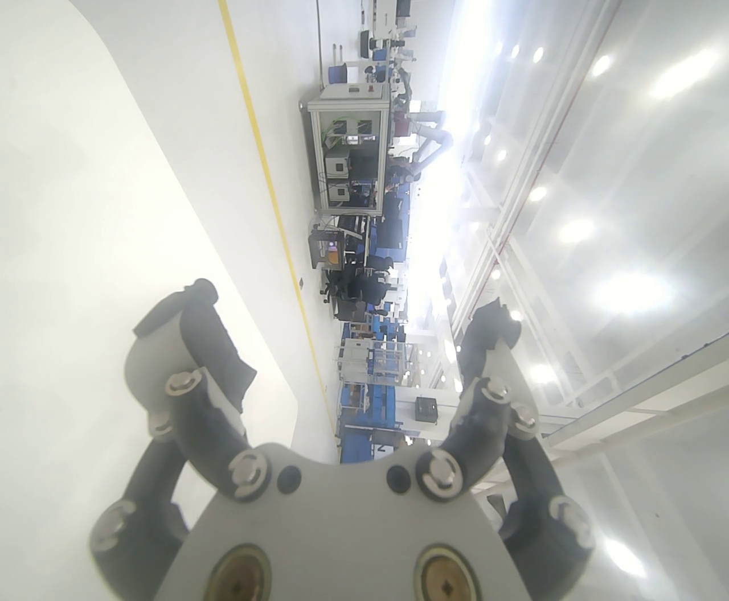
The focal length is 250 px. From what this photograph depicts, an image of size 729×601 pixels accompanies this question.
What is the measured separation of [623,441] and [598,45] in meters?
6.044

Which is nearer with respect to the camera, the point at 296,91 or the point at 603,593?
the point at 296,91

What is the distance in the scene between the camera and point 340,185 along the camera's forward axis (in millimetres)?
3135

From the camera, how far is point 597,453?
442.6 cm

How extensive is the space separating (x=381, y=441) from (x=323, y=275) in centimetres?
461.8

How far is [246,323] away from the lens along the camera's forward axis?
0.514 m

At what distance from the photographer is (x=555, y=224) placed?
181.80 inches

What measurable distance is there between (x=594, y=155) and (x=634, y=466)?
4.783m

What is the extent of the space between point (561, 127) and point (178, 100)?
572.7cm

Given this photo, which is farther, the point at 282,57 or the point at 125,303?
the point at 282,57

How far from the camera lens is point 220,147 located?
1.380 meters

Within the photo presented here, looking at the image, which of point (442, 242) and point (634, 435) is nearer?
point (634, 435)

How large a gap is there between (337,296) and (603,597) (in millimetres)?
5750

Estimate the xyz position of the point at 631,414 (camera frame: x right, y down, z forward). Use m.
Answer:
(4.259, 1.762, 3.849)

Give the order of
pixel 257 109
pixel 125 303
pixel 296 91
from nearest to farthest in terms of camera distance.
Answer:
pixel 125 303 → pixel 257 109 → pixel 296 91

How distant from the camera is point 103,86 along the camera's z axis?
228 millimetres

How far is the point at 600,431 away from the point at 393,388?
3.819 metres

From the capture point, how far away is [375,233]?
11.685 feet

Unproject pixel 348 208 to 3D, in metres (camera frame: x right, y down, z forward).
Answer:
(-0.029, -1.184, 3.318)

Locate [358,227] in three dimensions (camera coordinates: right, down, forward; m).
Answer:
(0.111, -0.977, 3.509)

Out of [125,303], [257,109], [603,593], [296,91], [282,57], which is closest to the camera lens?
[125,303]

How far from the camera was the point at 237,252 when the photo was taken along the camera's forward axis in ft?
5.295

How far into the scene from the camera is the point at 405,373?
6445mm
